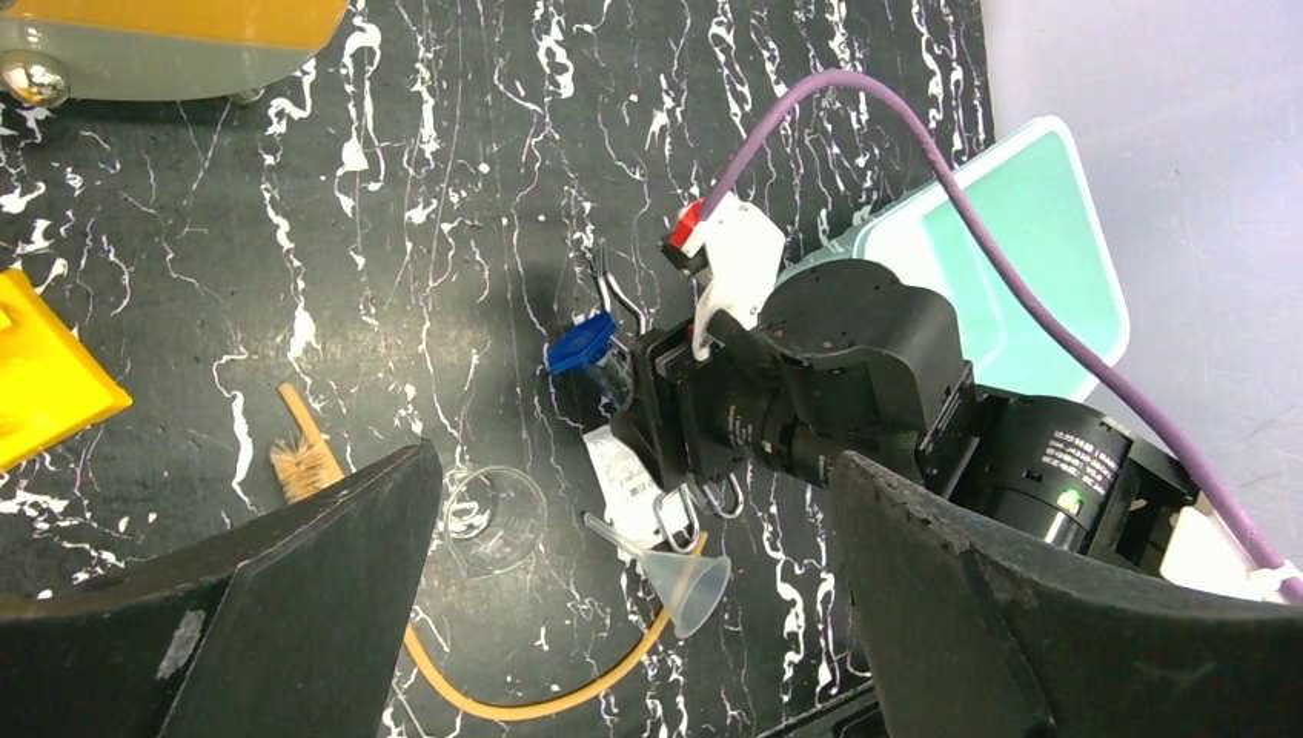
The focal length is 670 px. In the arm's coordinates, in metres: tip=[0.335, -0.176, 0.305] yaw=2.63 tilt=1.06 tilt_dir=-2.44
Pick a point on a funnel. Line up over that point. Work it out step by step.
Funnel: pixel (690, 577)
Going straight down, the gripper lands at: (378, 438)
Gap right in the picture ≈ 0.201 m
Gap up in the picture ≈ -0.096 m
Picture right, in the arm's axes = (cos(yaw), sin(yaw)) = (cos(2.63), sin(2.63)) = (-0.872, 0.490)
Picture up, in the arm's axes = (-sin(yaw), cos(yaw)) = (-0.490, -0.872)
Move = gap right · picture right + gap up · picture up = 0.201 · (-0.872, 0.490) + (-0.096) · (-0.490, -0.872) = (-0.128, 0.182) m
Goal = tip + move = (0.335, -0.176) + (-0.128, 0.182) = (0.207, 0.006) m
Length of the move = √((-0.128)² + 0.182²) = 0.223 m
Lined up before the move (within 0.02 m)? 0.223 ≥ 0.02, so no
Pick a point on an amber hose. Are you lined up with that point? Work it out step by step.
Amber hose: pixel (477, 708)
Going straight down, the gripper lands at: (378, 438)
Gap right in the picture ≈ 0.063 m
Gap up in the picture ≈ -0.168 m
Picture right, in the arm's axes = (cos(yaw), sin(yaw)) = (cos(2.63), sin(2.63)) = (-0.872, 0.490)
Picture up, in the arm's axes = (-sin(yaw), cos(yaw)) = (-0.490, -0.872)
Move = gap right · picture right + gap up · picture up = 0.063 · (-0.872, 0.490) + (-0.168) · (-0.490, -0.872) = (0.027, 0.177) m
Goal = tip + move = (0.335, -0.176) + (0.027, 0.177) = (0.362, 0.001) m
Length of the move = √(0.027² + 0.177²) = 0.179 m
Lined up (within 0.02 m)? 0.179 ≥ 0.02, so no
